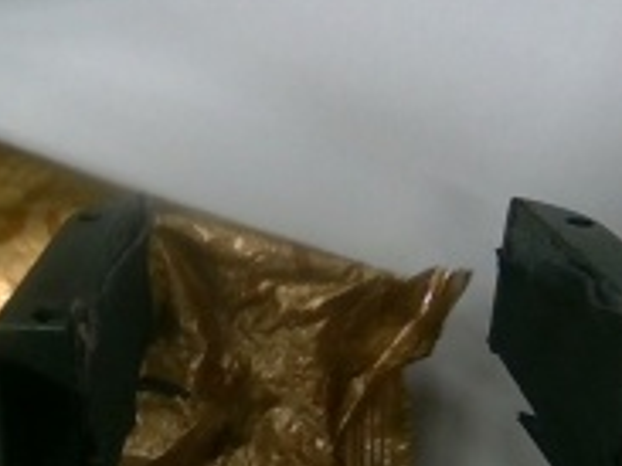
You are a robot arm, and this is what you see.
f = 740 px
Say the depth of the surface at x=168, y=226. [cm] 9.4 cm
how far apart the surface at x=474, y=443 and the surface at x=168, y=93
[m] 0.090 m
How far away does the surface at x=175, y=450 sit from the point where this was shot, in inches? 4.0 in
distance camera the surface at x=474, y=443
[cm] 12.1 cm
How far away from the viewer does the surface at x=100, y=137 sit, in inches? 5.9 in
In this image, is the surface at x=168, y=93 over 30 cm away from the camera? No
